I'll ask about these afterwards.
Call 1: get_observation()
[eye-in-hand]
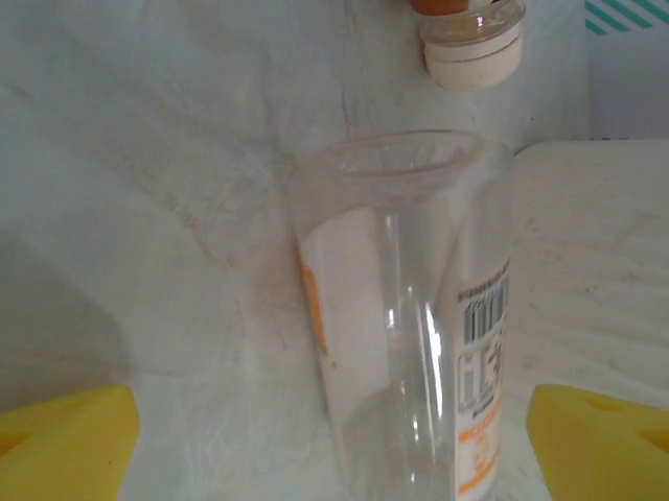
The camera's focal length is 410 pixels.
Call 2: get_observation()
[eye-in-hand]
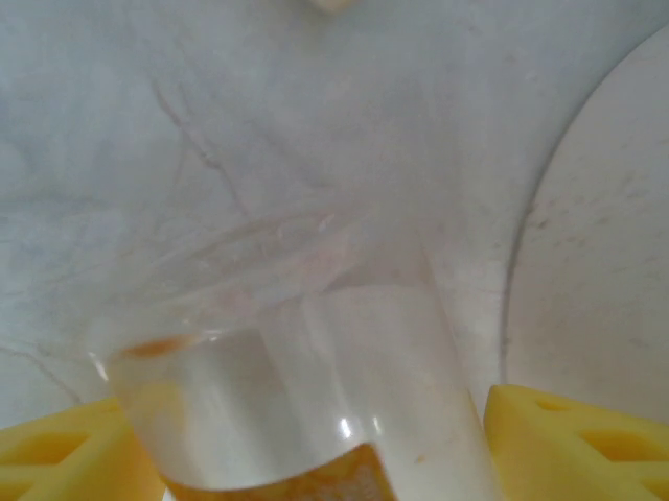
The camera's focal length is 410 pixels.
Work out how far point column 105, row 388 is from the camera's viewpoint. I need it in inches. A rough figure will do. 4
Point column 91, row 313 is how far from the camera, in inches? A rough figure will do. 4
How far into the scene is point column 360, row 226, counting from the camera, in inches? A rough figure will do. 4
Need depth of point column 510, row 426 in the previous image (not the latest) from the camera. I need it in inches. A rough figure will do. 7
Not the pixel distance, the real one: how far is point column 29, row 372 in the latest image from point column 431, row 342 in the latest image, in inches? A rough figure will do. 4
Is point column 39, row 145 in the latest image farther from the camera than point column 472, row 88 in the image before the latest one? Nope
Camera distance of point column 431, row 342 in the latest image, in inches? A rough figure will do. 5
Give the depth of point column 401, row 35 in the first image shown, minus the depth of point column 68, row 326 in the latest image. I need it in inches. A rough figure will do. 2
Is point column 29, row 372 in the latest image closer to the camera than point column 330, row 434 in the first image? Yep
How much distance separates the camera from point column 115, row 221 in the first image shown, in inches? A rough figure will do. 4
